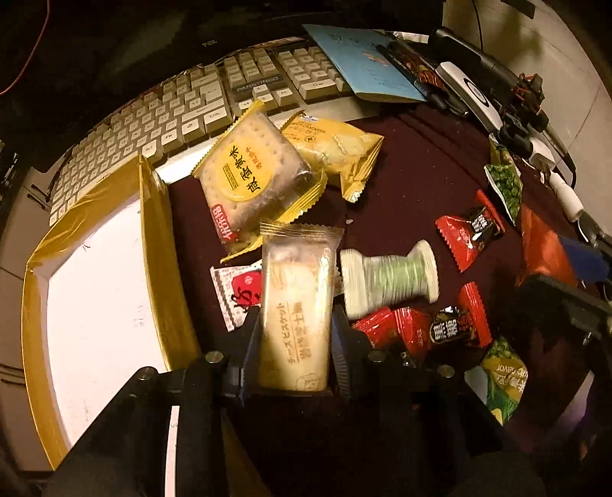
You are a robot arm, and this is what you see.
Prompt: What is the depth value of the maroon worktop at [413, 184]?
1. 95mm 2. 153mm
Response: 2. 153mm

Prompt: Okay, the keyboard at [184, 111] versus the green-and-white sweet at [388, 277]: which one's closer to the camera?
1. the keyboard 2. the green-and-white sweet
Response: 2. the green-and-white sweet

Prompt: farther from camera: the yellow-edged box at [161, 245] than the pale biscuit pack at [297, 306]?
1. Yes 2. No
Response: 1. Yes

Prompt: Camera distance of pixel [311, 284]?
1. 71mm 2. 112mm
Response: 2. 112mm

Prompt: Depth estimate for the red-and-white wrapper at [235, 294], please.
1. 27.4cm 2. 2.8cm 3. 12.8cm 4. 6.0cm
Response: 3. 12.8cm

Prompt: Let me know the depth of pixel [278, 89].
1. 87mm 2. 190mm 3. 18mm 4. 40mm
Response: 2. 190mm

